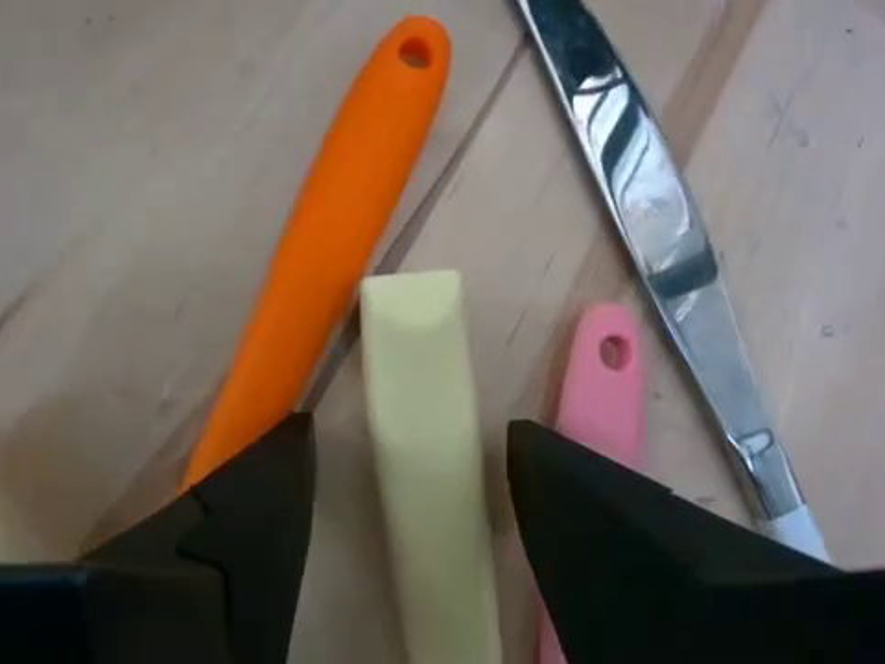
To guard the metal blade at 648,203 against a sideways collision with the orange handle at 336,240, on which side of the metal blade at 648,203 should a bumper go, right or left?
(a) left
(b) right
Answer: a
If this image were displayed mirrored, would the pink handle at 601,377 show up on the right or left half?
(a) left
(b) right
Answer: a
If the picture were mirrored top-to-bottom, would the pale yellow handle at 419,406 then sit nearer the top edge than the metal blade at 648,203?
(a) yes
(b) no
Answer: a
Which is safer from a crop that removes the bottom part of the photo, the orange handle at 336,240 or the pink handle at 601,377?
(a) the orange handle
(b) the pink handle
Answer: a
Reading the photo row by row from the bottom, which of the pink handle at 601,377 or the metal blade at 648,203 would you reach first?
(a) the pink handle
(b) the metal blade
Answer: a
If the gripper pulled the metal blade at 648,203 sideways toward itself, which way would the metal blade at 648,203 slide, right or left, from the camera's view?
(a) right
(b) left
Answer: b
